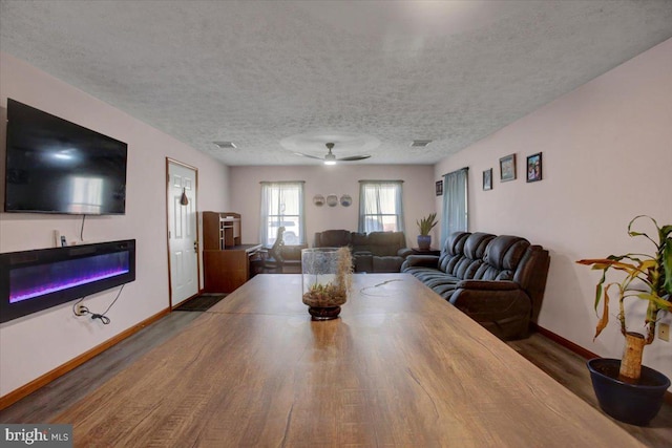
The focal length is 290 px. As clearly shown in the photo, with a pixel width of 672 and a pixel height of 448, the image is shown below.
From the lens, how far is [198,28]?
1.78 m

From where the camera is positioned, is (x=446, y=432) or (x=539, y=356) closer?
(x=446, y=432)

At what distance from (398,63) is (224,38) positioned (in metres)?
1.21

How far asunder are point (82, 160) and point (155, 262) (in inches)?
64.2

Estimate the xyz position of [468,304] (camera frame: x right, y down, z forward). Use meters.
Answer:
(1.26, 0.77, 2.80)

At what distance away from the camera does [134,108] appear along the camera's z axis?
3.04 m

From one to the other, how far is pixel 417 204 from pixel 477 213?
6.32 ft

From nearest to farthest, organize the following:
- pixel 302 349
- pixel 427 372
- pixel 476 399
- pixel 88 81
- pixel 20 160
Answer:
pixel 476 399, pixel 427 372, pixel 302 349, pixel 20 160, pixel 88 81

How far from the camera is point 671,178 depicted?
6.52 ft

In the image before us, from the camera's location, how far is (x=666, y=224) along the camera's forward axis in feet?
6.64

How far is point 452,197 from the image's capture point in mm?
5273

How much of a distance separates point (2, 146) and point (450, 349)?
9.87 feet

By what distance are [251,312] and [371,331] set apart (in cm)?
64

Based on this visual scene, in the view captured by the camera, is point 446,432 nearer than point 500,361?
Yes

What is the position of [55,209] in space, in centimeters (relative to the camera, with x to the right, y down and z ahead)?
(-215, -11, 226)

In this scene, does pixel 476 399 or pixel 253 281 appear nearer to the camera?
pixel 476 399

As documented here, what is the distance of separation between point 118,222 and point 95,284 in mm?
690

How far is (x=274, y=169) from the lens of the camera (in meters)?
6.32

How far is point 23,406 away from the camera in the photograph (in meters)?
2.03

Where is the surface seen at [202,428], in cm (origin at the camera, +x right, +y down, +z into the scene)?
(-30, 46, 66)

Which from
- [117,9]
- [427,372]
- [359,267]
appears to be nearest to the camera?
[427,372]

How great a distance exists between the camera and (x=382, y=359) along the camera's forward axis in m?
0.99

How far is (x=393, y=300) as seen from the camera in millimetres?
1708
